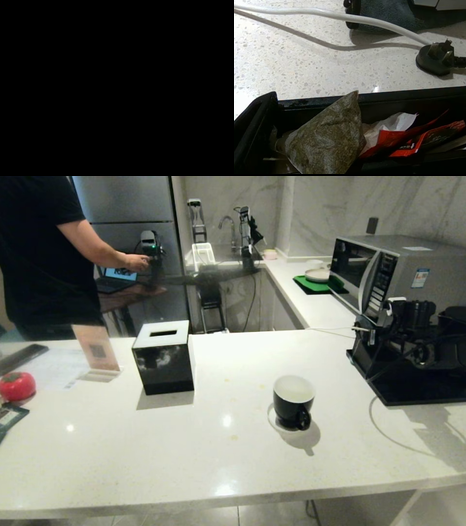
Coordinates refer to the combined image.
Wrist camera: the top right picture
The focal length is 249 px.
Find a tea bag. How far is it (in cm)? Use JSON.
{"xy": [325, 144], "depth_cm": 11.6}
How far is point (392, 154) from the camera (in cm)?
13.2
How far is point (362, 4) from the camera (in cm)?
26.6
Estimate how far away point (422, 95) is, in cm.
14.2
